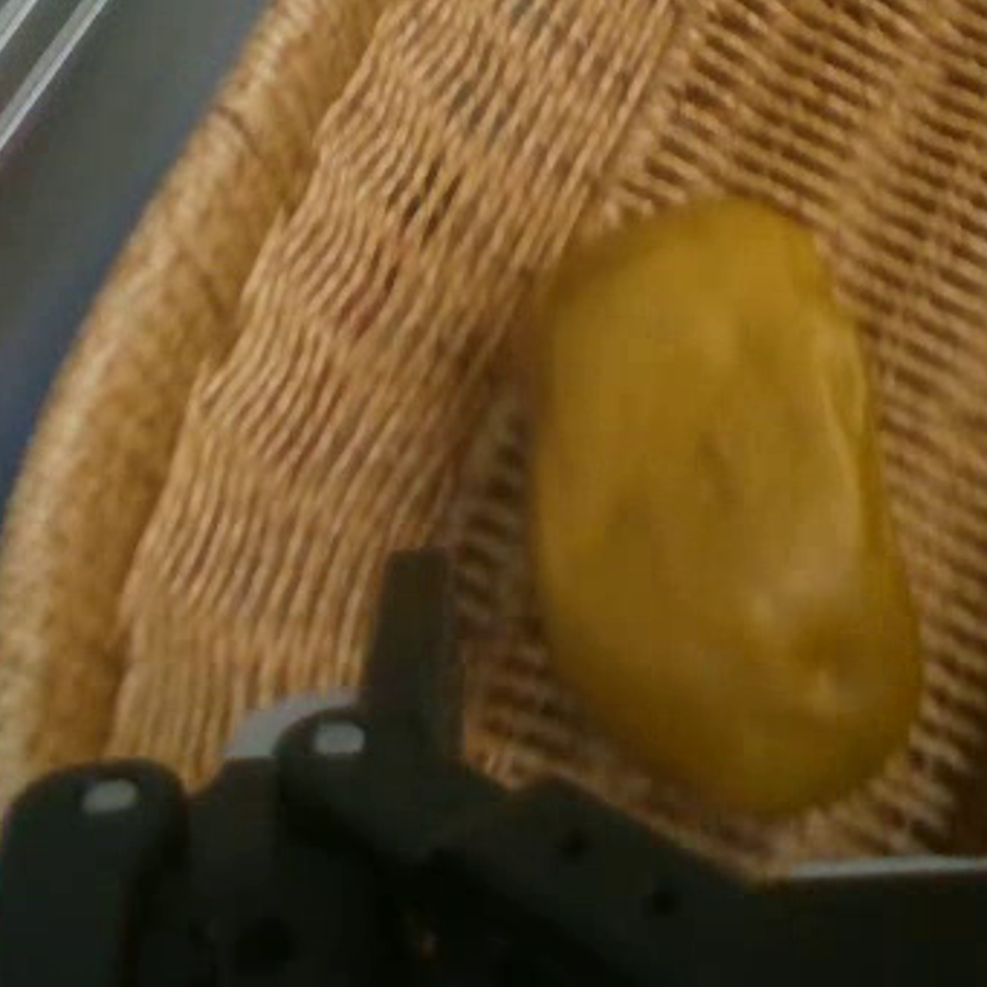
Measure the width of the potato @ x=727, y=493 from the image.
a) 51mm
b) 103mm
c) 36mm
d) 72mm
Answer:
a)
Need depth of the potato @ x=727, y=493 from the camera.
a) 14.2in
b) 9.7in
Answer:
b)
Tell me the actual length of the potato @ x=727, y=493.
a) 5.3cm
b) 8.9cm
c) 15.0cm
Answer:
b)
